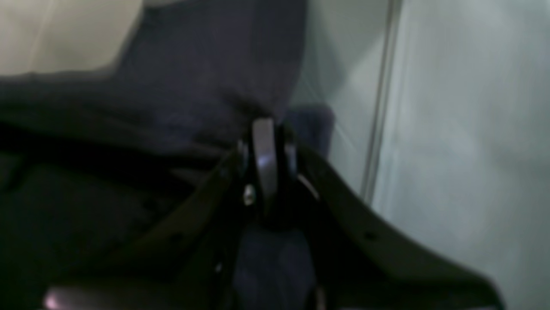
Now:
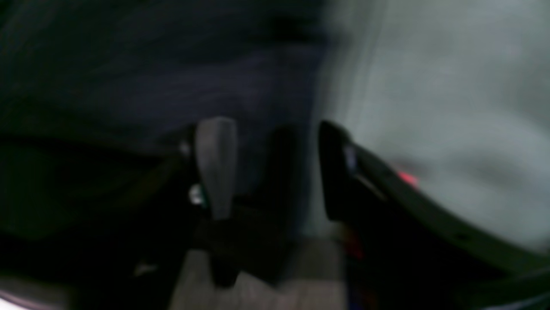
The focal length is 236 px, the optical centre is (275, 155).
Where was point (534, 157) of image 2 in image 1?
out of view
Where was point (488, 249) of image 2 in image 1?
on the gripper
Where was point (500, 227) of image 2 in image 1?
out of view
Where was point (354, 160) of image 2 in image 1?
on the gripper
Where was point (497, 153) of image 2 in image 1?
out of view
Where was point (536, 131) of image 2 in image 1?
out of view
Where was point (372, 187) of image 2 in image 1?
on the gripper
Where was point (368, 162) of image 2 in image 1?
on the gripper
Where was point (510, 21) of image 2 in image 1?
out of view
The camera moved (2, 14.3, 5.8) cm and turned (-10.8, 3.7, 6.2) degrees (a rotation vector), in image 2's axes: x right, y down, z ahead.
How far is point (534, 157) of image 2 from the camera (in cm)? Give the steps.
Match in image 1: out of view, so can't triangulate
Depth by eye ≈ 13.5 cm
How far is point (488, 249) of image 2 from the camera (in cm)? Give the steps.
Match in image 1: it moves with the camera, so can't triangulate
Depth by eye ≈ 4.9 cm
